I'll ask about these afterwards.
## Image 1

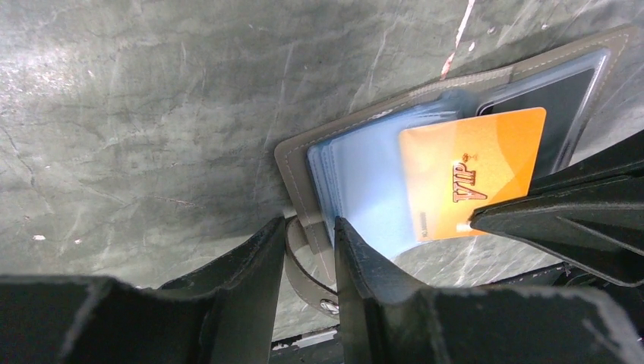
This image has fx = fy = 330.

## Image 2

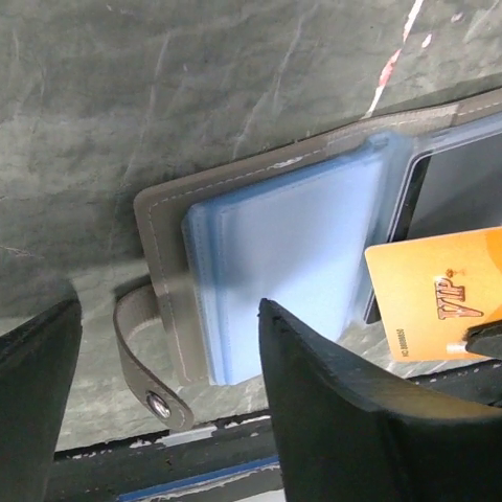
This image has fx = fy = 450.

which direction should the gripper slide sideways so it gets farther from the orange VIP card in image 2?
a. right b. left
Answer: b
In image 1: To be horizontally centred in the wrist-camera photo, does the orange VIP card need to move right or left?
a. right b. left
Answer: b
